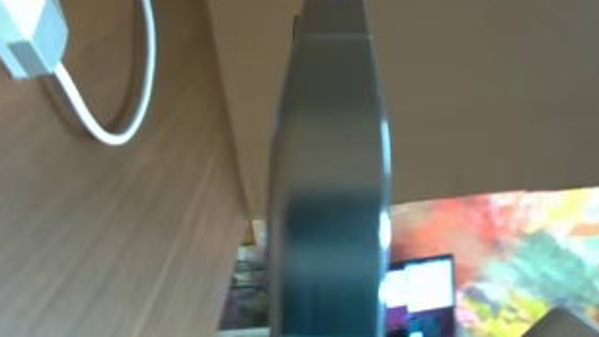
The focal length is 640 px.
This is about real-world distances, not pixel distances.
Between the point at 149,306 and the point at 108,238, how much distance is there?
100mm

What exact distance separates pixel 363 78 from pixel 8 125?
368 mm

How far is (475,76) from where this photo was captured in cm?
87.5

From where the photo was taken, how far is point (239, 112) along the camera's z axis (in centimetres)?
93.8

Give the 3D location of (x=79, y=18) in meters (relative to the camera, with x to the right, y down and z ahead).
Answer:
(-0.165, -0.113, 0.491)

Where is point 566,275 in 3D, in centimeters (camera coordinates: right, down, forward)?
(117.3, 47.0, 268.9)

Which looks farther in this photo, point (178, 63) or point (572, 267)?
point (572, 267)

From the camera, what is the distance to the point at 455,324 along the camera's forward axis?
8.265 ft

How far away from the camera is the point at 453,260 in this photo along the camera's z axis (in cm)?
245.4

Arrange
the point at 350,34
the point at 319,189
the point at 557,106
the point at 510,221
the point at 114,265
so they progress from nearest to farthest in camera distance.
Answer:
the point at 319,189, the point at 350,34, the point at 114,265, the point at 557,106, the point at 510,221

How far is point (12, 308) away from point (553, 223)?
2.547 metres

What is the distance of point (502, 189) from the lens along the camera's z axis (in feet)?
3.138

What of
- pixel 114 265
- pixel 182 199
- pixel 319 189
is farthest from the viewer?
pixel 182 199

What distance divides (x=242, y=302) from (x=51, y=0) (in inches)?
86.77

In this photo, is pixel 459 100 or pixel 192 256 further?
pixel 459 100

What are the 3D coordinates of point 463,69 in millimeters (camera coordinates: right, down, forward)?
(228, -137, 871)

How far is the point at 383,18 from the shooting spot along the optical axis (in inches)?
33.38

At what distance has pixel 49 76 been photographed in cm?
44.0

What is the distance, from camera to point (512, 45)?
2.794 feet

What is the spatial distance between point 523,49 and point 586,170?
22.7 centimetres

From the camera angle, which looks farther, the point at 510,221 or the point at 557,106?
the point at 510,221

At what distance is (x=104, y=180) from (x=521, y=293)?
2512mm

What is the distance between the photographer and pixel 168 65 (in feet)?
2.258
